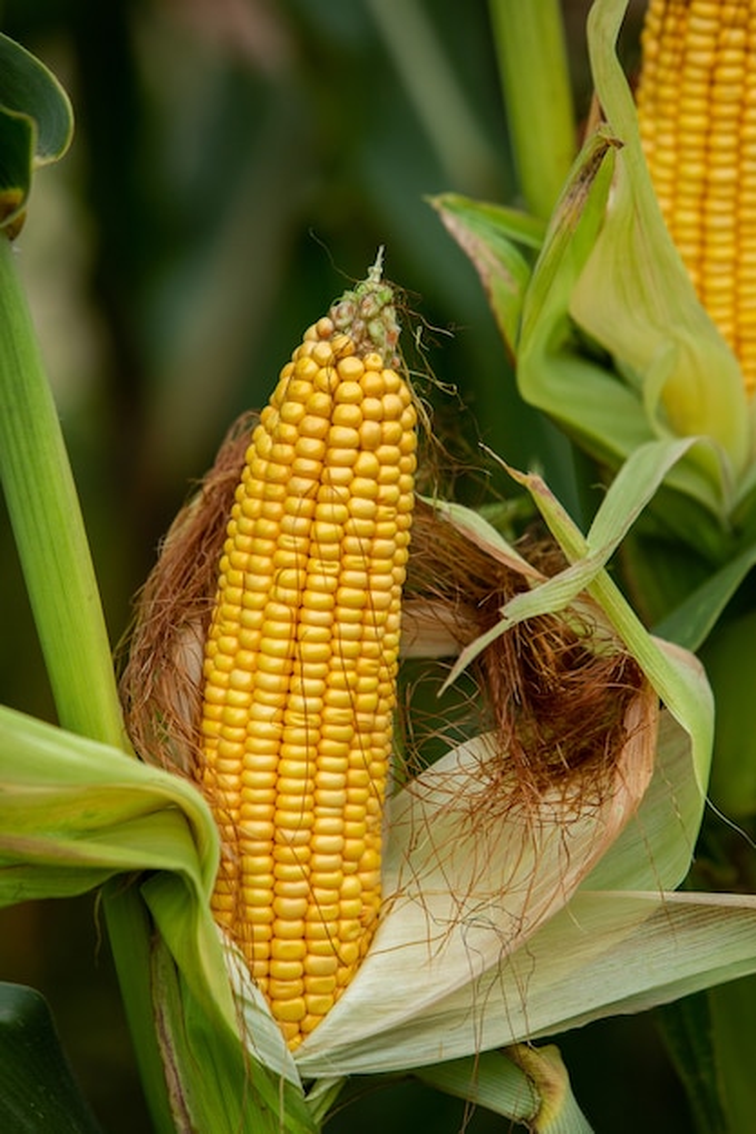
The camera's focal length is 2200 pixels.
Operator: Find the true width of the corn cob near (310, 662).
Robot: 4.3 cm
Operator: Estimate the camera's range to the corn cob near (310, 662).
Robot: 51.4 cm
Operator: How long is the corn cob near (310, 662) at its longest point?
Robot: 17.5 cm
